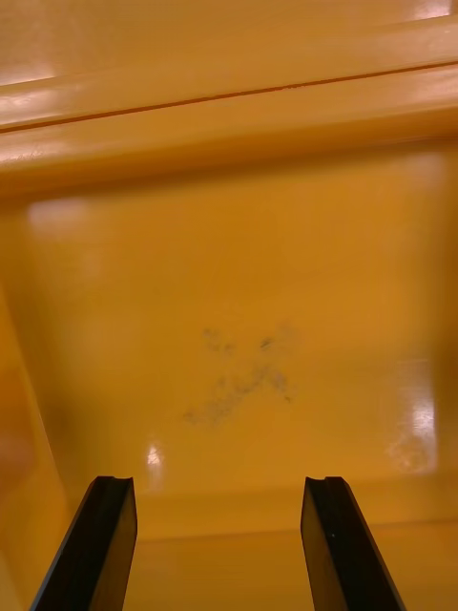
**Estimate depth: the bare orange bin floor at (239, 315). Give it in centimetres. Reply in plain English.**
The bare orange bin floor at (239, 315) lies at roughly 23.5cm from the camera.

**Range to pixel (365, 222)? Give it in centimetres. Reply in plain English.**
From where the picture was taken, pixel (365, 222) is about 21.7cm away.

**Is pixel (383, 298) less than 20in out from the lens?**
Yep

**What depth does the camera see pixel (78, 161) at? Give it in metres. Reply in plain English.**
The distance from the camera to pixel (78, 161) is 0.156m.

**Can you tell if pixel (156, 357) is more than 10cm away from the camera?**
Yep

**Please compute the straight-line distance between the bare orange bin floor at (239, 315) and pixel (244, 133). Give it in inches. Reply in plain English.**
Going straight from the bare orange bin floor at (239, 315) to pixel (244, 133) covers 4.5in.

